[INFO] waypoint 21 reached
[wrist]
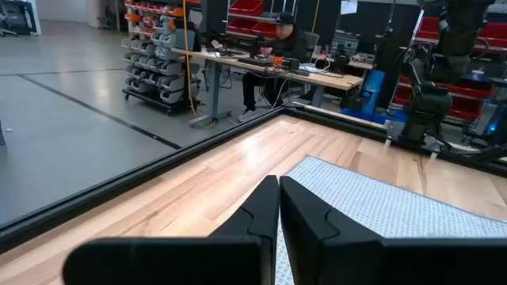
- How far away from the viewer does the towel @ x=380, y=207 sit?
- 0.4m
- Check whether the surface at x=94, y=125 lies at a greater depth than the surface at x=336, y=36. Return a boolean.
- false
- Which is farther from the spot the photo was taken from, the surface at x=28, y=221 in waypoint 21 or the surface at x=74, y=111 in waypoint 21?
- the surface at x=74, y=111 in waypoint 21
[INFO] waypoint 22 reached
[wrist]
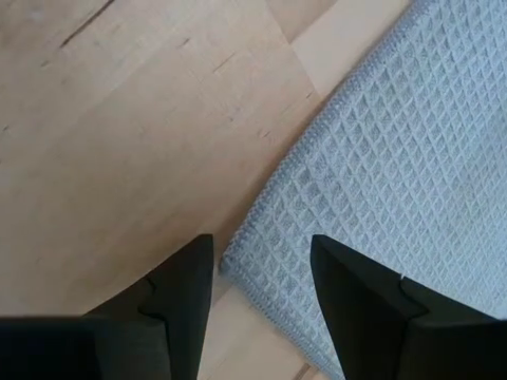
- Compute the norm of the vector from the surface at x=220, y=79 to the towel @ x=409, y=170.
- 0.1m
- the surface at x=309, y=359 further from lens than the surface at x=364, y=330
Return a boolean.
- true
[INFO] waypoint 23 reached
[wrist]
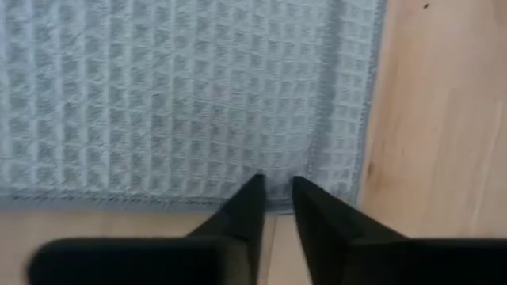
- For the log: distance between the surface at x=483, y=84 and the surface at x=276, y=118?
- 0.1m
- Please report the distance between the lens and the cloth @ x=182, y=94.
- 0.1m
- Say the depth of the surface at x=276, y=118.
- 0.1m
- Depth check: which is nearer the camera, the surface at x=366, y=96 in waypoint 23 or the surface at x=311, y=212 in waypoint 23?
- the surface at x=311, y=212 in waypoint 23
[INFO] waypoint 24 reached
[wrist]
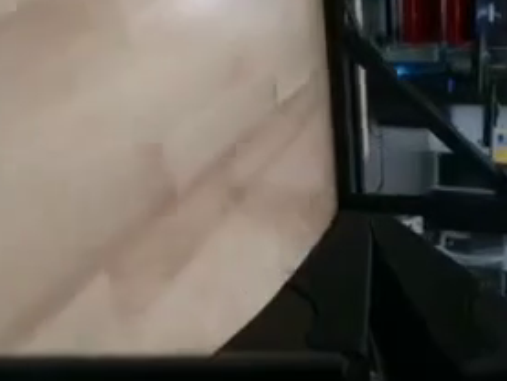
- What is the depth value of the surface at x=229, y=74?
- 0.4m
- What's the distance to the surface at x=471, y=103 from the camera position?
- 3.8m
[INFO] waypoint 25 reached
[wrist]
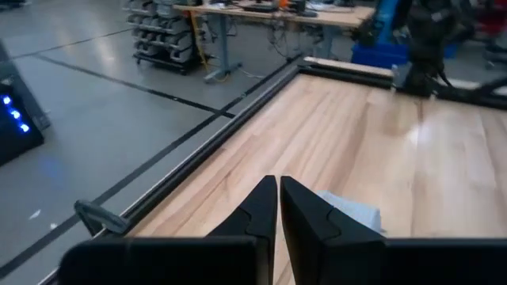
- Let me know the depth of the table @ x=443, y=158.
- 0.6m
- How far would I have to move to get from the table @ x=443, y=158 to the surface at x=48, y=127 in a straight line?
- 3.0m
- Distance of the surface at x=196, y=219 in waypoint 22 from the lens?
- 0.1m
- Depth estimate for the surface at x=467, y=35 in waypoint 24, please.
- 3.7m
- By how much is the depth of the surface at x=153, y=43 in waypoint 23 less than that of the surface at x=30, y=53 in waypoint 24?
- 0.2m
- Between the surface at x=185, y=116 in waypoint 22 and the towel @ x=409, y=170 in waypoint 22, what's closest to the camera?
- the surface at x=185, y=116 in waypoint 22
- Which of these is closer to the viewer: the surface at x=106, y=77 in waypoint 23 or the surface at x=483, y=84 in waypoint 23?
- the surface at x=106, y=77 in waypoint 23
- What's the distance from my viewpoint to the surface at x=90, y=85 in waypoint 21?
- 3.5m
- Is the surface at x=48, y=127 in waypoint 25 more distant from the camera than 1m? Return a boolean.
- true
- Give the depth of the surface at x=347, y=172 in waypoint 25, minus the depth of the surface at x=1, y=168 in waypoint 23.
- 0.4m
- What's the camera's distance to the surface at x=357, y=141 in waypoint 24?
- 0.7m
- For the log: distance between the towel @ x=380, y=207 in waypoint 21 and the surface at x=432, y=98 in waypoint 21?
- 0.4m
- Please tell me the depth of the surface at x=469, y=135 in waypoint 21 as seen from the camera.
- 2.9m
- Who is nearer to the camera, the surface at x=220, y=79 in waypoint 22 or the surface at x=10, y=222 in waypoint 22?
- the surface at x=10, y=222 in waypoint 22
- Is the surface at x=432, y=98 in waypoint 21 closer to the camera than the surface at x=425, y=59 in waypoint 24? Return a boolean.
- true
